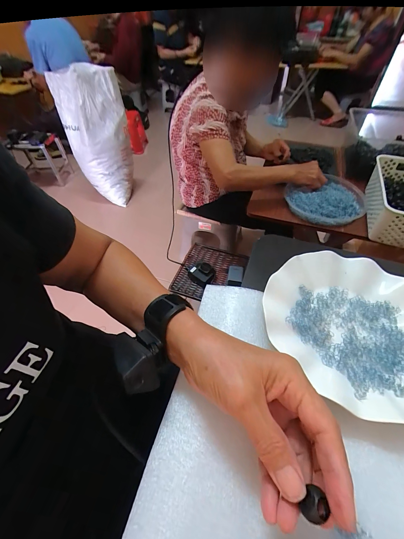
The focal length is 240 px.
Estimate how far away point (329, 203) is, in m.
0.74
